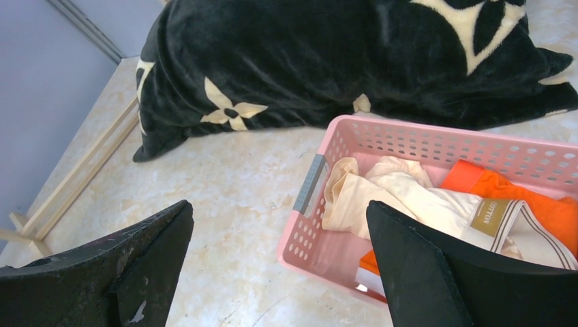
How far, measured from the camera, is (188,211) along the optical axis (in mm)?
145

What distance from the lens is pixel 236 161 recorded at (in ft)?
1.768

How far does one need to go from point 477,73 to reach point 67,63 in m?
0.981

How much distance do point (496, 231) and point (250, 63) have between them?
369 millimetres

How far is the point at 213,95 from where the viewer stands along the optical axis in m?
0.485

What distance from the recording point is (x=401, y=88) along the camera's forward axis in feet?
1.306

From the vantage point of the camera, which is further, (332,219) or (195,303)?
(195,303)

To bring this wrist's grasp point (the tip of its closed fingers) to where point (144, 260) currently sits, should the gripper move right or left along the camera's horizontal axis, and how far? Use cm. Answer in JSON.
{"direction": "left", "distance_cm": 4.4}

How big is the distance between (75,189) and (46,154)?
21.7 centimetres

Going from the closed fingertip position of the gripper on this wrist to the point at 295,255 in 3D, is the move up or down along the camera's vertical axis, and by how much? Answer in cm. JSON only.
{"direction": "down", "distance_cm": 8.8}

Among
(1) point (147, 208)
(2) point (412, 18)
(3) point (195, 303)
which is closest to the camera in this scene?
(2) point (412, 18)

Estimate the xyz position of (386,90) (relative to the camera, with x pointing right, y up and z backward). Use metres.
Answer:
(0.136, 0.105, -0.412)

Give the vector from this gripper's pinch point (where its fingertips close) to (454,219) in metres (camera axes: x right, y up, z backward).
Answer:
(0.182, -0.038, -0.166)

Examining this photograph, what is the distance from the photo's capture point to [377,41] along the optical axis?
370 mm

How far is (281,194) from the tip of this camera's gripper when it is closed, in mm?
324

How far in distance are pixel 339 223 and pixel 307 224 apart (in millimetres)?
43

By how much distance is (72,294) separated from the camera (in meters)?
0.064

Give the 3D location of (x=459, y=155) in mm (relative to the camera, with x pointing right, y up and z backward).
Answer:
(207, 12, -356)

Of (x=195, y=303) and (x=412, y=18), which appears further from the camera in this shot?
(x=195, y=303)

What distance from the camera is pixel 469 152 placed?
0.344 meters

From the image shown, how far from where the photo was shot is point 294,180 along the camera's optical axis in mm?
475

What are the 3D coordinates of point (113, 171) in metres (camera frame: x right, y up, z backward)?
(-0.395, -0.013, -0.658)

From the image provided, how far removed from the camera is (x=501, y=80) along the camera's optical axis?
0.350 m

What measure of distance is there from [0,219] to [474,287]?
95.4 centimetres

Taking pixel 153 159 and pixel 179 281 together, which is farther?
pixel 153 159

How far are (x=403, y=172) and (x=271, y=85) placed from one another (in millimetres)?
227

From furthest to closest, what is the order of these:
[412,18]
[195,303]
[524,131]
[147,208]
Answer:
[147,208] > [195,303] > [524,131] > [412,18]
